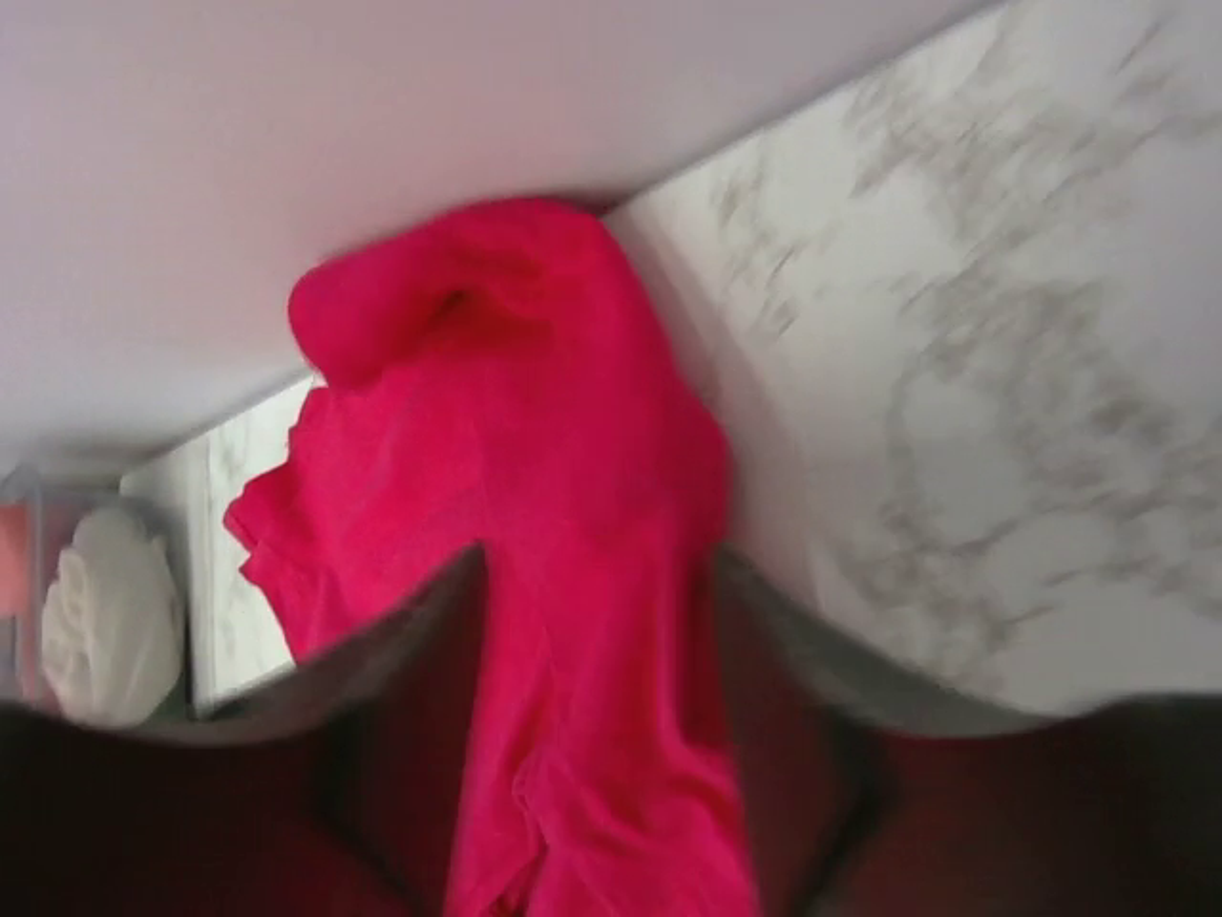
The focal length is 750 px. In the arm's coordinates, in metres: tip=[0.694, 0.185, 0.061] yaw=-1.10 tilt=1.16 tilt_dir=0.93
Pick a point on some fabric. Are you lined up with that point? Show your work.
Fabric: pixel (573, 631)
Spot straight below the gripper: (690, 560)
Offset right in the picture ≈ -0.034 m
Offset up in the picture ≈ -0.019 m
Picture right, in the arm's axes = (cos(yaw), sin(yaw)) = (cos(-1.10), sin(-1.10)) = (0.454, -0.891)
Picture up, in the arm's axes = (-sin(yaw), cos(yaw)) = (0.891, 0.454)
Move = offset right × picture right + offset up × picture up = -0.034 × (0.454, -0.891) + (-0.019) × (0.891, 0.454) = (-0.032, 0.022) m
Target = tip + move = (0.694, 0.185) + (-0.032, 0.022) = (0.662, 0.207) m
Distance to move = √((-0.032)² + 0.022²) = 0.039 m
Lined up (within 0.02 m)? 0.039 ≥ 0.02, so no
